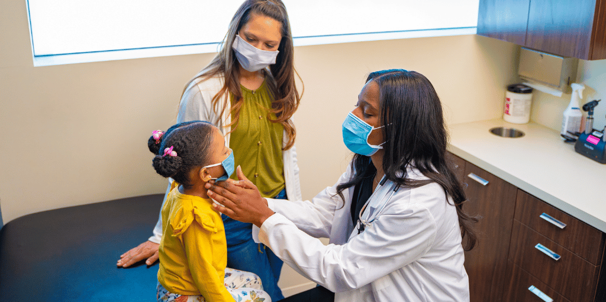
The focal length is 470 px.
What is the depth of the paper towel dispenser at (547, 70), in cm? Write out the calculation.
Edges: (518, 64), (575, 76)
Real span ~ 31.9 cm
Span in the image = sqrt((575 - 518)**2 + (76 - 64)**2) = 58 px
Distance from the camera = focal length * real span / span in the image = 470 * 31.9 / 58 = 258.5 cm
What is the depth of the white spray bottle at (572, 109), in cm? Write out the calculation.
Edges: (577, 83), (569, 141)
Real span ~ 29.8 cm
Span in the image = sqrt((577 - 569)**2 + (141 - 83)**2) = 59 px
Distance from the camera = focal length * real span / span in the image = 470 * 29.8 / 59 = 237.4 cm
